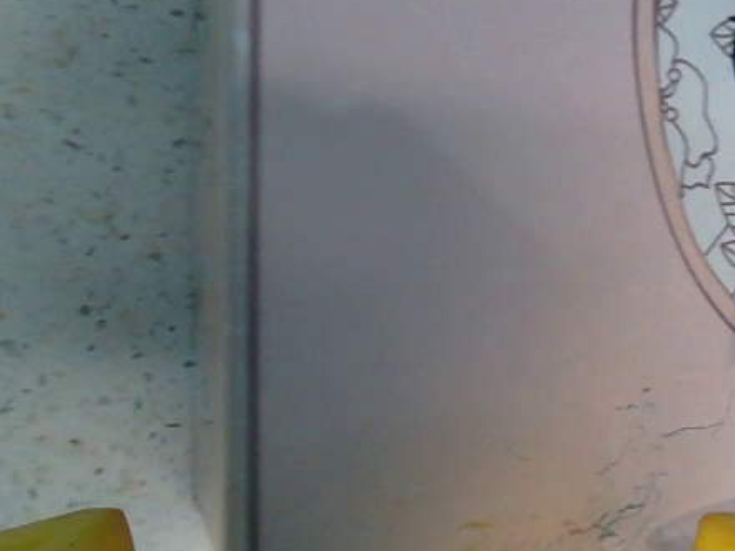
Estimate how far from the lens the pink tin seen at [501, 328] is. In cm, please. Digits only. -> 9.3
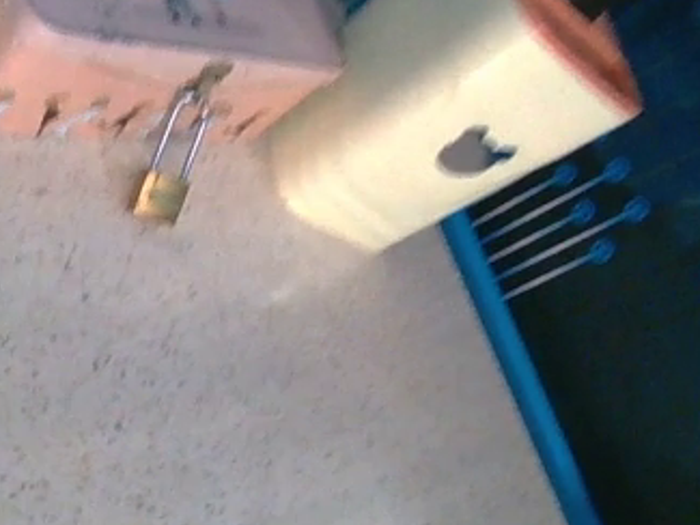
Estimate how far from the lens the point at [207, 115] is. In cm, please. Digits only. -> 47.9
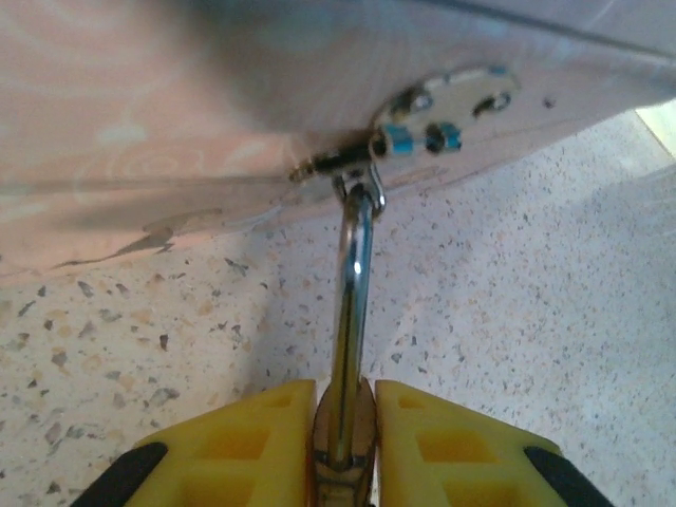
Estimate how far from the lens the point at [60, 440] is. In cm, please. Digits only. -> 8.0
